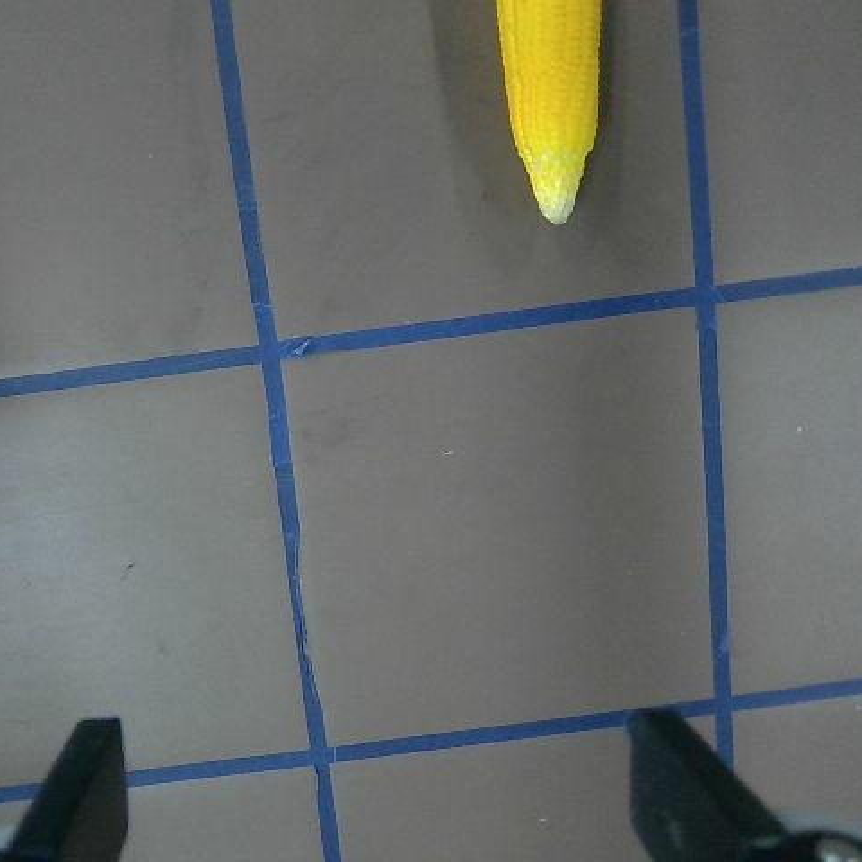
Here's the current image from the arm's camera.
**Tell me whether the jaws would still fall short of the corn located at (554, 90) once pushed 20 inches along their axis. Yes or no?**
no

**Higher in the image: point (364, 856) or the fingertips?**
The fingertips are higher in the image.

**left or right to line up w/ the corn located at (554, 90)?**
It's right for the corn located at (554, 90).

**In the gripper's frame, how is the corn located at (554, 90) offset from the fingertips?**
Shift 3.9 inches right, 7.6 inches up and 9.9 inches forward.

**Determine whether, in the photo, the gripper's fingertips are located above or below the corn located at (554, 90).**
In the photo, the gripper's fingertips are below the corn located at (554, 90).

